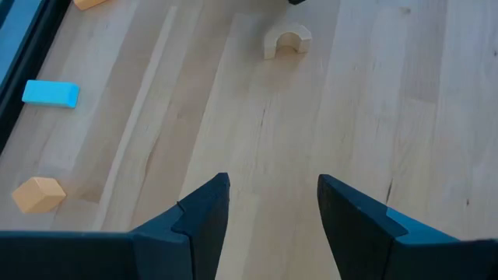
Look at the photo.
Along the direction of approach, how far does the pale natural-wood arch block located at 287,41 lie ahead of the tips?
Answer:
Estimated 10.2 inches.
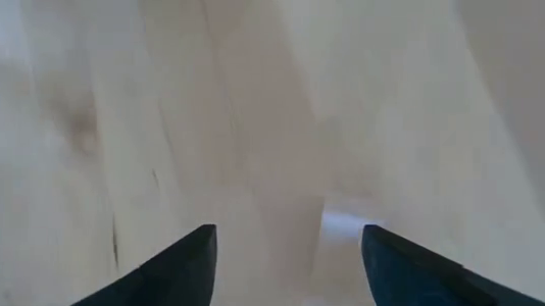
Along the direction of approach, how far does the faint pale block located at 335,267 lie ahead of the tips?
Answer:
Estimated 2.3 inches.
